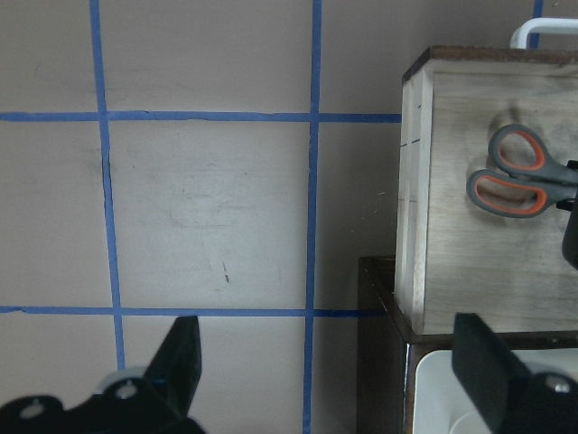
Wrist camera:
Which horizontal direction should the scissors located at (538, 184) be moved so that it is in the centre of the image, not off to one side?
Left
Which direction should the gripper move sideways to give the white bar handle located at (561, 26) a wide berth?
Left
Up or down: which image direction moves the gripper toward the scissors located at (538, 184)?
Up
To head to the white bar handle located at (561, 26), should the scissors located at (538, 184) move down or up in the image?
Up
